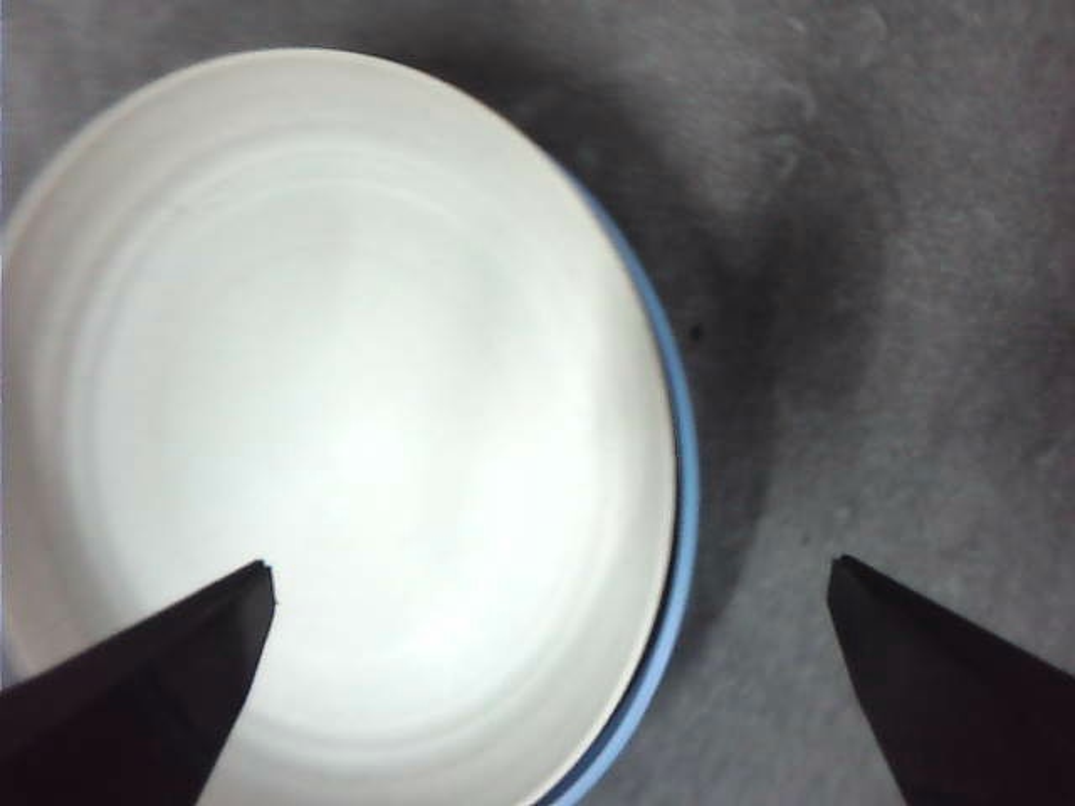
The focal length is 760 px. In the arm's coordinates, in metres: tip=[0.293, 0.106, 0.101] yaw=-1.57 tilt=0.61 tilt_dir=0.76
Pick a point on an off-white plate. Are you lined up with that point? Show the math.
Off-white plate: at (335, 422)
Where the gripper would land if it went straight down: (647, 548)
Gap right in the image ≈ -0.098 m
Gap up in the image ≈ 0.028 m
Image right, in the arm's axes = (cos(yaw), sin(yaw)) = (cos(-1.57), sin(-1.57)) = (0.001, -1.000)
Image up, in the arm's axes = (-sin(yaw), cos(yaw)) = (1.000, 0.001)
Move = gap right × image right + gap up × image up = -0.098 × (0.001, -1.000) + 0.028 × (1.000, 0.001) = (0.028, 0.098) m
New position = tip + move = (0.293, 0.106) + (0.028, 0.098) = (0.321, 0.204) m
Distance to move = √(0.028² + 0.098²) = 0.102 m
Lined up (within 0.02 m)? 0.102 ≥ 0.02, so no
